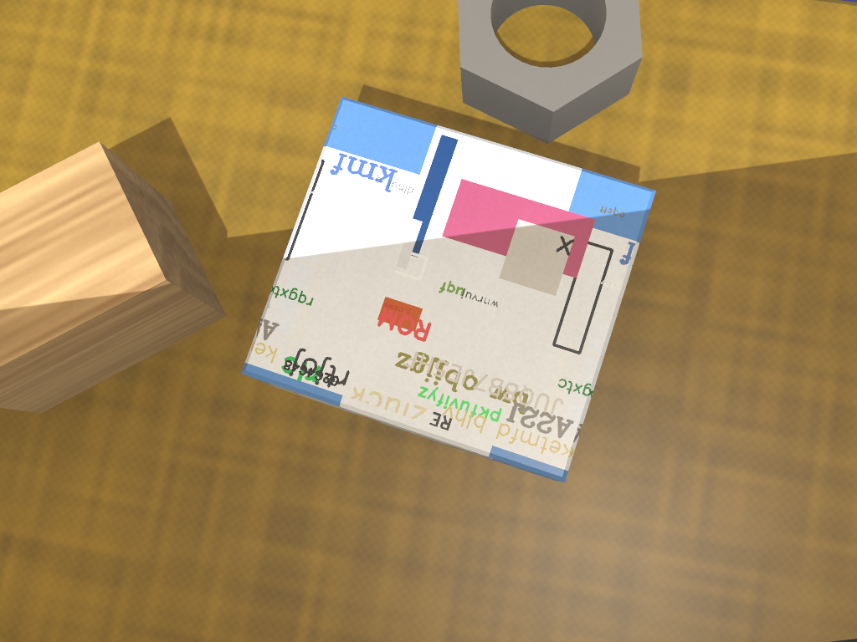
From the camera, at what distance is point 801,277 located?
0.703 ft

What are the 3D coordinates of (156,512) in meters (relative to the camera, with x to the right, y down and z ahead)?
(-0.061, 0.043, 0.215)

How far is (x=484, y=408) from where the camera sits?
0.18m

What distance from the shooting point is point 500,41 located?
8.95 inches

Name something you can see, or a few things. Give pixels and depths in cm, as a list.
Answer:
- box [451, 287]: 18.8 cm

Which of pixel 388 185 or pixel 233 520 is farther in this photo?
pixel 233 520

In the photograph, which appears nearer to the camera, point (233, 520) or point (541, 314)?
point (541, 314)

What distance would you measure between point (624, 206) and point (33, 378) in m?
0.12

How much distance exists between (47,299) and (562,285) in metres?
0.10

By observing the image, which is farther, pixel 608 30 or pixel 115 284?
pixel 608 30

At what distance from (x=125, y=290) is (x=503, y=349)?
0.237ft

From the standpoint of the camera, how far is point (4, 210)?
0.18m

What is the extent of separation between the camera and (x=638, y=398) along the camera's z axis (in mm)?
212

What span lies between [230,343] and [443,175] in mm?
66

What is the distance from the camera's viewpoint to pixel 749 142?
0.22 m

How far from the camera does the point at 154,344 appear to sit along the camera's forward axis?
0.21 meters

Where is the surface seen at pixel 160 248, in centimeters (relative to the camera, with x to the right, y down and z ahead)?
(-5.3, -1.4, 18.9)

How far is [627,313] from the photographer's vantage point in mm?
216
